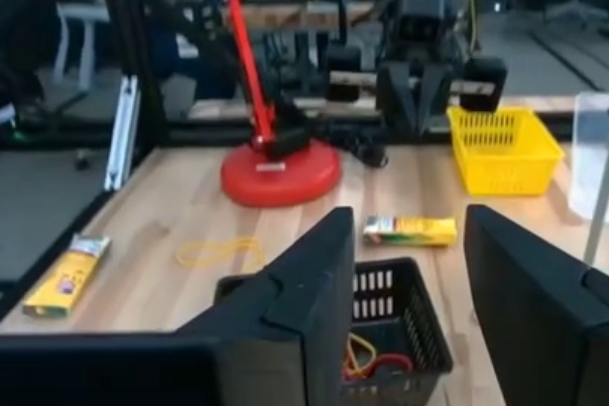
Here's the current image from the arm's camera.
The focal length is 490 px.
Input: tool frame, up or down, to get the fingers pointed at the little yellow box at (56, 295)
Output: Shift down.
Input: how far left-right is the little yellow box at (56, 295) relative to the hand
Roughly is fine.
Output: About 28 centimetres left.
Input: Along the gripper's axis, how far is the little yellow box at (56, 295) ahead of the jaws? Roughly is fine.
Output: 25 centimetres forward.
